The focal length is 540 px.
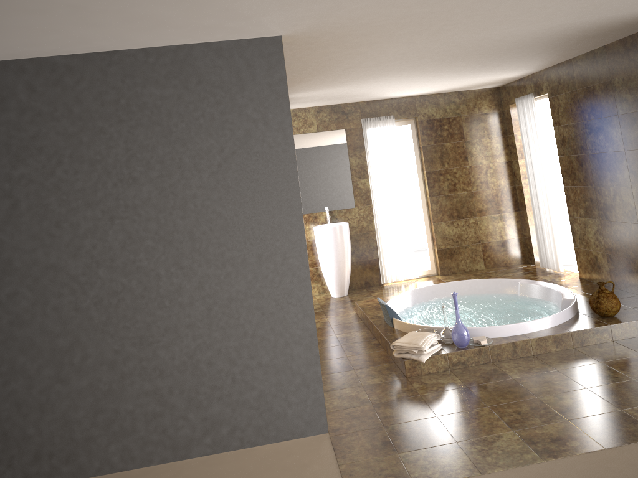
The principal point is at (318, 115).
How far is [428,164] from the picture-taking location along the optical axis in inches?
295

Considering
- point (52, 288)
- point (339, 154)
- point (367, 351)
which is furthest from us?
point (339, 154)

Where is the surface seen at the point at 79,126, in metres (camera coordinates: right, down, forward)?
(-1.48, 0.07, 3.34)

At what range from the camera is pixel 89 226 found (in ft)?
10.7

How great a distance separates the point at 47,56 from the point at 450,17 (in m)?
2.62

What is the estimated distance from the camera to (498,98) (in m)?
7.73

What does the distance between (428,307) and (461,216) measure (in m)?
2.22

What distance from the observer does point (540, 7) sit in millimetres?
3648

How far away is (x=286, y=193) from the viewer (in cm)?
343

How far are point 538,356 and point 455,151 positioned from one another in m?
3.73

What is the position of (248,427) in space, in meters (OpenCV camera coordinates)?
(-0.42, 1.88, 3.23)

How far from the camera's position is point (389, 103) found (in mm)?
7539

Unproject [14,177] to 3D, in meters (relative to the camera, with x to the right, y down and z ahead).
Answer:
(-1.84, 0.37, 3.26)

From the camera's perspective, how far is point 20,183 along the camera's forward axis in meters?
3.26

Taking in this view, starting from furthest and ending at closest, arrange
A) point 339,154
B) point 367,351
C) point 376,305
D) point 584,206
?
point 339,154
point 584,206
point 376,305
point 367,351

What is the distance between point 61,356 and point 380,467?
6.29 feet

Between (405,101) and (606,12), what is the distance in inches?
146

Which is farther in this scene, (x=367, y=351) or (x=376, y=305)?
(x=376, y=305)

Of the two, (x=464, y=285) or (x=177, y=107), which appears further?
(x=464, y=285)

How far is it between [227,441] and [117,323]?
962 mm

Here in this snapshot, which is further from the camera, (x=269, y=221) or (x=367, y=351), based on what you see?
(x=367, y=351)

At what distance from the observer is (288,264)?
338 cm

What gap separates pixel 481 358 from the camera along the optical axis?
160 inches
